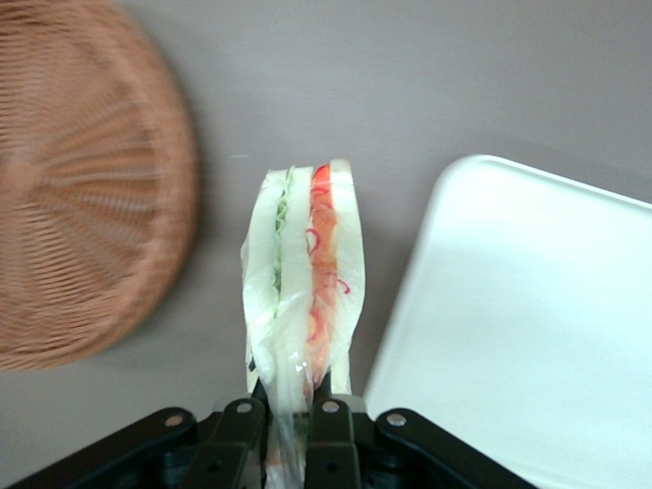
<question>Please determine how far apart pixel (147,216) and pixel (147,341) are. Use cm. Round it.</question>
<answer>About 11 cm apart.</answer>
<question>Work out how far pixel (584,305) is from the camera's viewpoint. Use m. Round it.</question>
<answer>I'd say 0.32 m.</answer>
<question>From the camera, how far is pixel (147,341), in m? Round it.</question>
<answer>Close to 0.34 m.</answer>
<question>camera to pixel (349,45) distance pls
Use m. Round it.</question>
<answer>It's roughly 0.29 m from the lens.</answer>
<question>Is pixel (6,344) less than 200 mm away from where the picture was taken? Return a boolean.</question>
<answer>false</answer>
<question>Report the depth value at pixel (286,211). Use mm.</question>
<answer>Maybe 156 mm.</answer>
